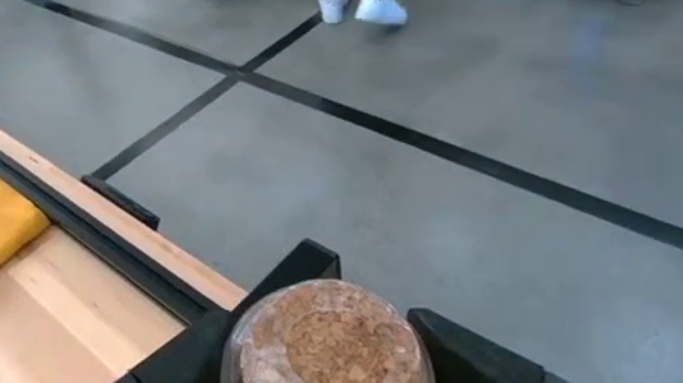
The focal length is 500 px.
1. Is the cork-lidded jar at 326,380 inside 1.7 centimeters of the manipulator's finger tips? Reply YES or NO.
NO
